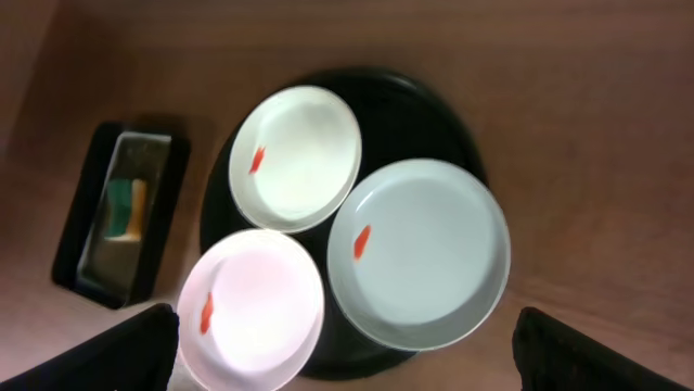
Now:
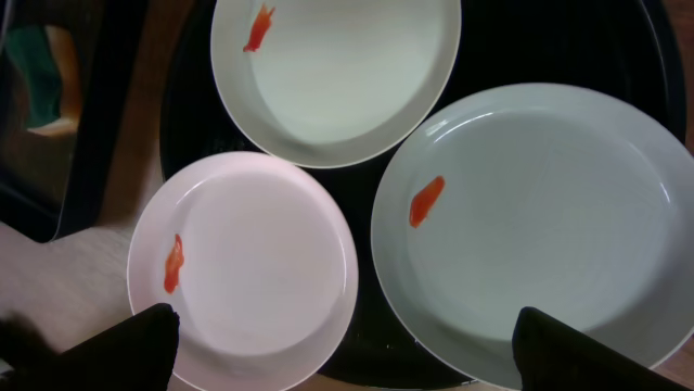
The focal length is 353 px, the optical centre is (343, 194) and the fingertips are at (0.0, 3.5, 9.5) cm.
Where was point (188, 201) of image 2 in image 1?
[216, 269]
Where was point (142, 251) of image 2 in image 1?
[186, 305]
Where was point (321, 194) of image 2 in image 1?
[297, 250]
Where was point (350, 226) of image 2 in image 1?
[317, 267]
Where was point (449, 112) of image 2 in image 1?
[364, 184]
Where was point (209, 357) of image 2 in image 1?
[231, 377]
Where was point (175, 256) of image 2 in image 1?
[207, 308]
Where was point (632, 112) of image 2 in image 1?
[459, 170]
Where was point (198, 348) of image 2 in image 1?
[224, 370]
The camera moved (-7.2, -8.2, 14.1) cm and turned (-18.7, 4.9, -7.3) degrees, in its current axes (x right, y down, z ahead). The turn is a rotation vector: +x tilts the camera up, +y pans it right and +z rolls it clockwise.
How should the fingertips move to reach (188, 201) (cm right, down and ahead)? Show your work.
Same point in image 1: (216, 269)
Lens distortion: small
With the camera's turn undone = (216, 269) rotated by (18.7, -4.9, 7.3) degrees = (180, 134)
Parallax in y = 134 - 201 = -67 px
Pixels from centre = 134 - 194 = -60 px
Depth = (focal length * move down - pixels from centre * move ahead) / parallax = (353 * (-8.2) - (-60) * 14.1) / (-67) = (-2894.6 - (-846)) / (-67) = -2048.6 / (-67) = 30.6 cm
Right of the camera ~ -13.6 cm
Down from the camera ~ 0.6 cm
Offset = (right, down, depth) - fingertips = (-13.6, 0.6, 30.6) - (0.0, 3.5, 9.5) = (-13.6, -2.9, 21.1) cm
Between the fingers? no
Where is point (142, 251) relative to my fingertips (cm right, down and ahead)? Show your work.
Same point in image 1: (186, 305)
Lens distortion: small
With the camera's turn undone = (186, 305) rotated by (18.7, -4.9, 7.3) degrees = (149, 166)
Parallax in y = 166 - 251 = -85 px
Pixels from centre = 166 - 194 = -28 px
Depth = (focal length * move down - pixels from centre * move ahead) / parallax = (353 * (-8.2) - (-28) * 14.1) / (-85) = (-2894.6 - (-394.8)) / (-85) = -2499.8 / (-85) = 29.4 cm
Right of the camera ~ -16.9 cm
Down from the camera ~ 4.8 cm
Offset = (right, down, depth) - fingertips = (-16.9, 4.8, 29.4) - (0.0, 3.5, 9.5) = (-16.9, 1.3, 19.9) cm
Between the fingers? no
